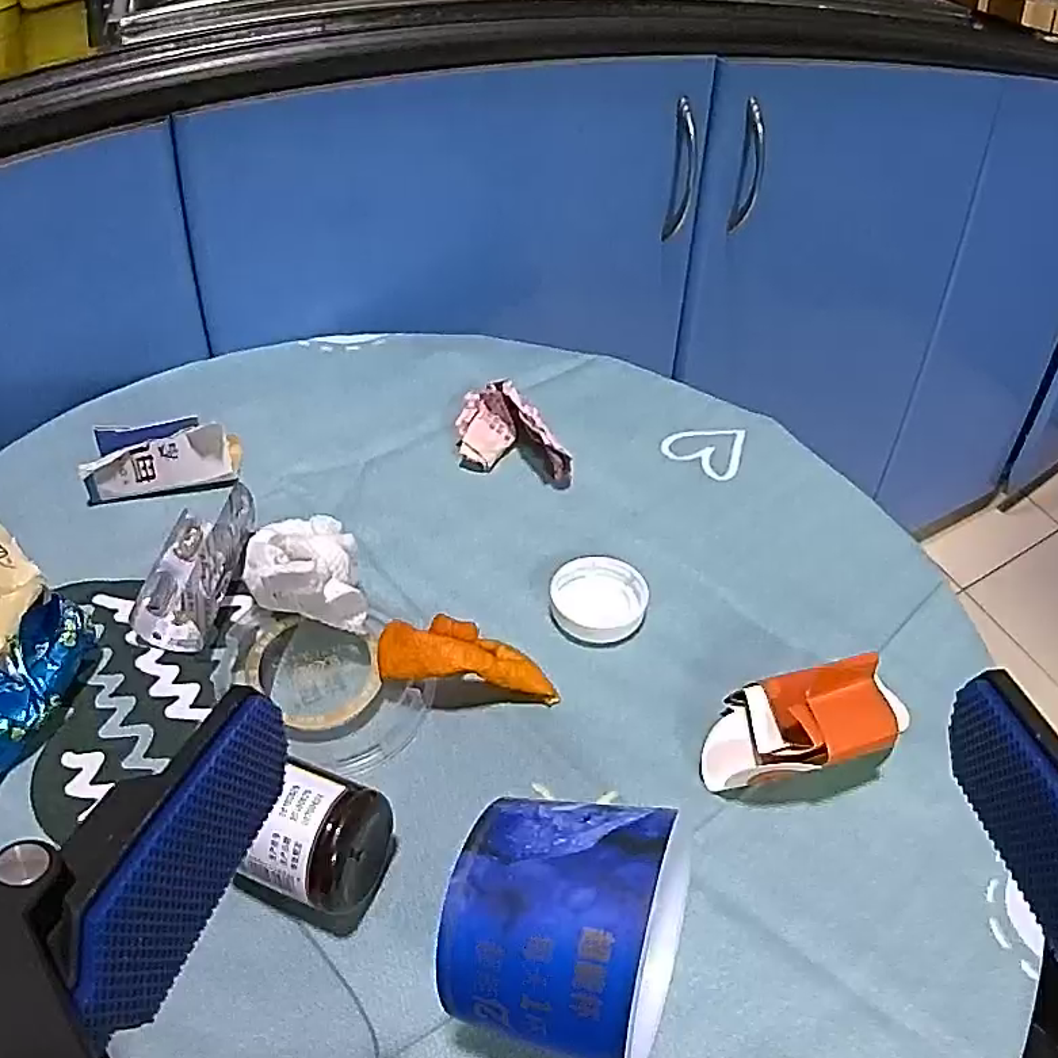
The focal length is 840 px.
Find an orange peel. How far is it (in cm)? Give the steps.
Position in the image: (469, 661)
Endpoints: (377, 644), (537, 664)
Span in pixels = √((537 - 377)² + (664 - 644)²) = 161 px
Physical span ≈ 6.1 cm
Depth = focal length · physical span / span in pixels = 840 · 6.1 / 161 = 31.8 cm
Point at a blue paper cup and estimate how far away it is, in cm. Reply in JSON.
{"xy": [566, 936], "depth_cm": 17.2}
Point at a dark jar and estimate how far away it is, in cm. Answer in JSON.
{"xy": [319, 850], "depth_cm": 21.1}
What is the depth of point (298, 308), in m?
0.506
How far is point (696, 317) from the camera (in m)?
0.703
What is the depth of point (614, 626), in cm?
33.1
